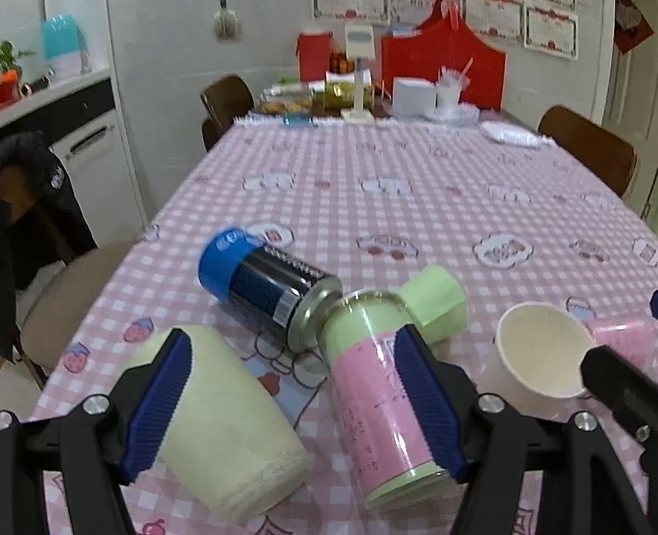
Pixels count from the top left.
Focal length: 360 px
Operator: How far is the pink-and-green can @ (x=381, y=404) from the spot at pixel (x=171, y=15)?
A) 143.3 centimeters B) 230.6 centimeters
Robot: A)
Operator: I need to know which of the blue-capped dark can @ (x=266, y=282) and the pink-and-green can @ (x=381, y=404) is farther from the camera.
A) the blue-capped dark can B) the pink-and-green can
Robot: A)
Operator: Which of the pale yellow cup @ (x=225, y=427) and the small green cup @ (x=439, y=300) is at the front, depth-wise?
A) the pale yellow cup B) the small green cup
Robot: A)
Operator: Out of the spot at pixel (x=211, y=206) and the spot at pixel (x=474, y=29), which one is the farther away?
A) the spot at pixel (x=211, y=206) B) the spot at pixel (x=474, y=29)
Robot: B)
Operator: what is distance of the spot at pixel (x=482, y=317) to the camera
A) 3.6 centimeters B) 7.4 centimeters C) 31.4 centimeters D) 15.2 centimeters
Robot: C)
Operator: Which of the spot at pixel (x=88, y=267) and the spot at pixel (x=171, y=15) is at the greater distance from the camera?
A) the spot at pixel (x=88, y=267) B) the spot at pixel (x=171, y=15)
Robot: B)
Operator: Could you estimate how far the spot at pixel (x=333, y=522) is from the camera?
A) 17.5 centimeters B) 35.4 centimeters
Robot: A)
